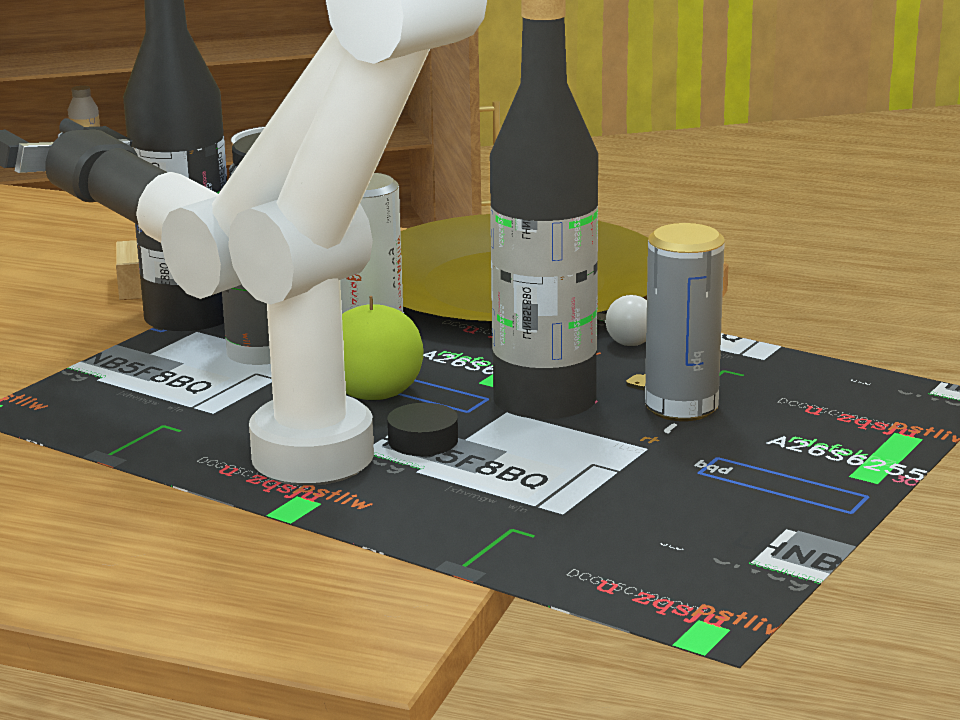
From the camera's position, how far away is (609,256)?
1.625m

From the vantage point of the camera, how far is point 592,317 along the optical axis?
4.366ft

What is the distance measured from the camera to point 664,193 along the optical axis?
3957mm

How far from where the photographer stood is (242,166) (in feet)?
3.995

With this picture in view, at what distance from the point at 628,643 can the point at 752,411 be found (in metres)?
1.017

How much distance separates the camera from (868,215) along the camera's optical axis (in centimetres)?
380.3

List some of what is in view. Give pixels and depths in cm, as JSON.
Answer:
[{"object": "can", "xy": [684, 321], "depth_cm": 129.8}, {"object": "bottle", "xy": [544, 234], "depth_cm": 128.5}]

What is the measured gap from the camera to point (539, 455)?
1.286 m

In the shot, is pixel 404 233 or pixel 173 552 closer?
pixel 173 552

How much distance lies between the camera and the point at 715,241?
1.288m

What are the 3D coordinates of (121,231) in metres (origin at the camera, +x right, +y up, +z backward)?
(-0.335, 0.120, -1.741)

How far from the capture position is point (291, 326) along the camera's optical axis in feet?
4.003

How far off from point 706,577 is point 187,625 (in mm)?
311

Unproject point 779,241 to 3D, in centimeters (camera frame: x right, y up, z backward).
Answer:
(58.9, 23.3, -366.7)

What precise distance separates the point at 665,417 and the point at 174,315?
0.422 metres

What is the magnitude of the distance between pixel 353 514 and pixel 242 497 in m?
0.080

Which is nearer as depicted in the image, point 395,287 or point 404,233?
point 395,287

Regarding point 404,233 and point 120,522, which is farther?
point 404,233
